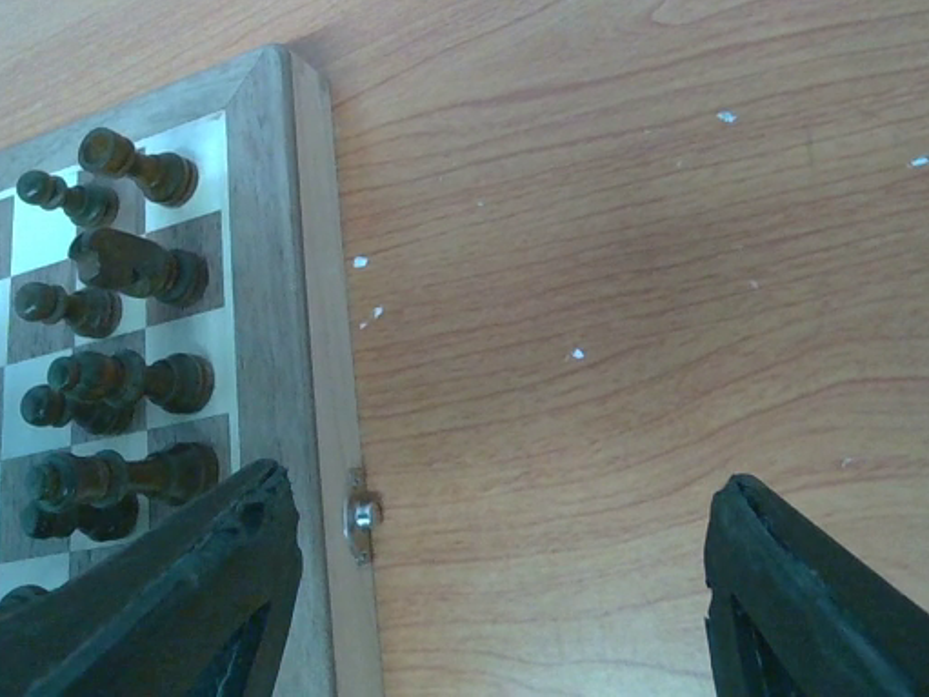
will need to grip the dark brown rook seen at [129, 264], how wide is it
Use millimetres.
16

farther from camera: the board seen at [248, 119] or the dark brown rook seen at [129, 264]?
board

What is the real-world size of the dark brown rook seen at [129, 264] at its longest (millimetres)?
38

